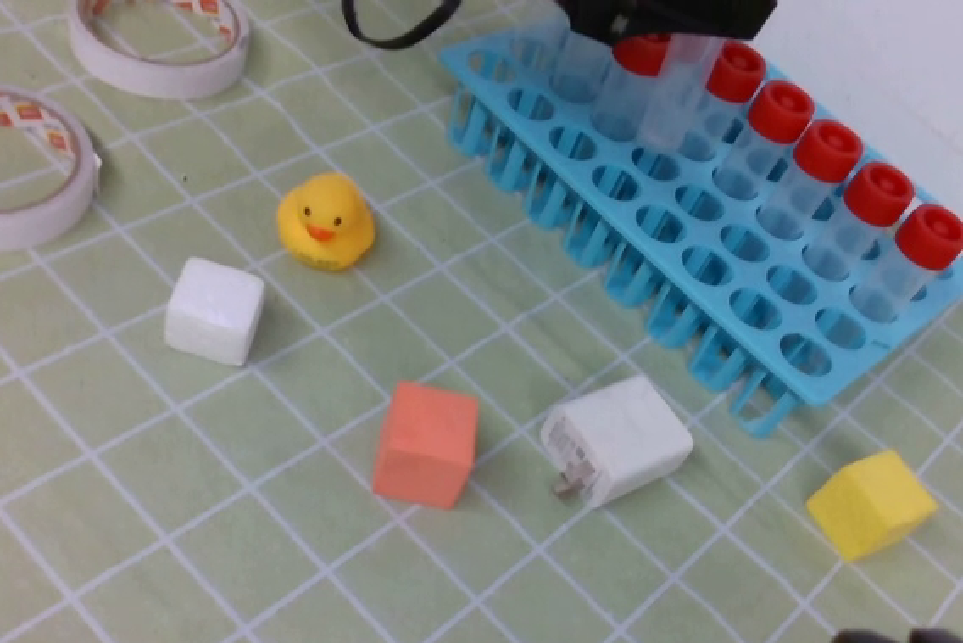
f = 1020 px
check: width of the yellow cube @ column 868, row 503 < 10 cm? yes
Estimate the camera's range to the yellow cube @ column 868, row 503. 490 mm
